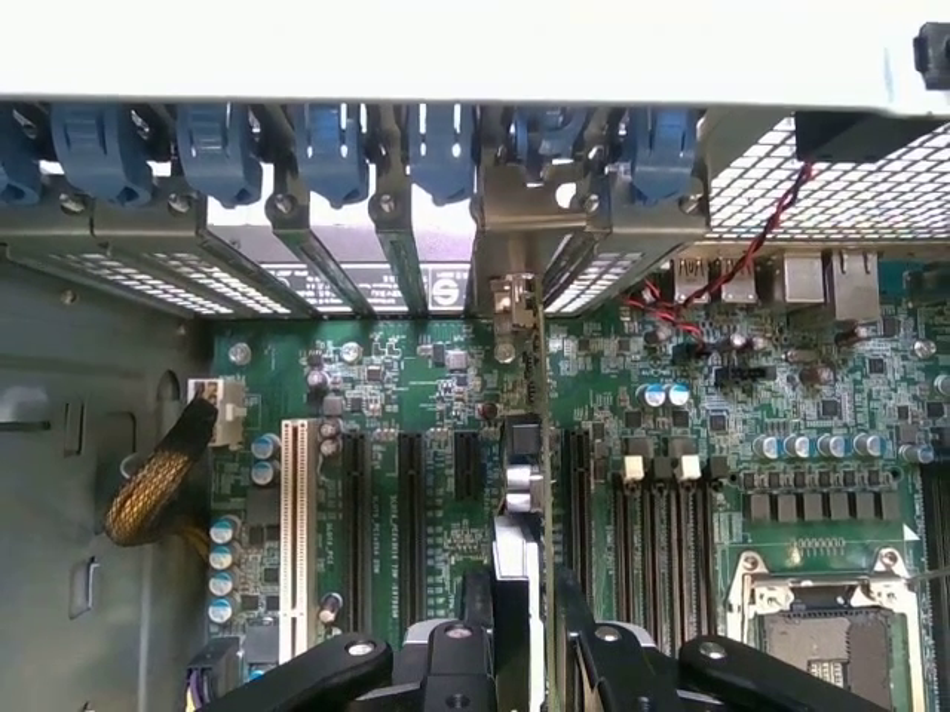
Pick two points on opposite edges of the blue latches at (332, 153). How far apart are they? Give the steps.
Physical size ≈ 1.1 cm
Edges: (297, 160), (361, 149)
Size in the image = sqrt((361 - 297)^2 + (160 - 149)^2) = 65 px
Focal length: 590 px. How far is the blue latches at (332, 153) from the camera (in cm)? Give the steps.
Depth = focal length * physical size / size in the image = 590 * 1.1 / 65 = 10.0 cm
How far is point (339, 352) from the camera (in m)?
0.224
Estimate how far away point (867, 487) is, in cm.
22.8
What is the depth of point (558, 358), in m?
0.228
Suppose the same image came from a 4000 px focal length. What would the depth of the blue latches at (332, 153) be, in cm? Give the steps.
Depth = focal length * physical size / size in the image = 4000 * 1.1 / 65 = 67.7 cm
